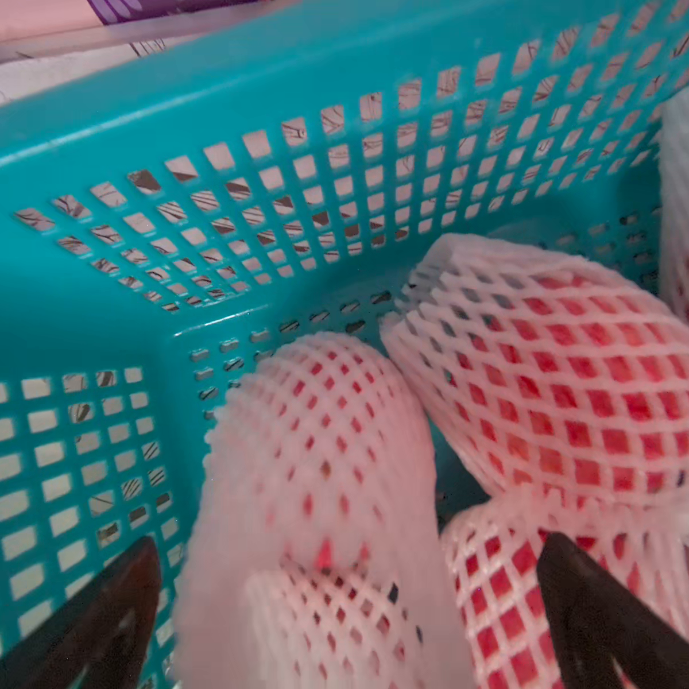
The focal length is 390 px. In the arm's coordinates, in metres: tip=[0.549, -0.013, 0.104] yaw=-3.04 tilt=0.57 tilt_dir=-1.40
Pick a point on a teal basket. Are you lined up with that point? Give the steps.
Teal basket: at (68, 259)
Spot straight below the gripper: (351, 551)
Gap right in the picture ≈ -0.090 m
Gap up in the picture ≈ 0.076 m
Picture right, in the arm's axes = (cos(yaw), sin(yaw)) = (cos(-3.04), sin(-3.04)) = (-0.995, -0.101)
Picture up, in the arm's axes = (-sin(yaw), cos(yaw)) = (0.101, -0.995)
Move = gap right × picture right + gap up × picture up = -0.090 × (-0.995, -0.101) + 0.076 × (0.101, -0.995) = (0.097, -0.067) m
Goal = tip + move = (0.549, -0.013) + (0.097, -0.067) = (0.646, -0.080) m
Length of the move = √(0.097² + (-0.067)²) = 0.118 m
Lined up (within 0.02 m)? 0.118 ≥ 0.02, so no
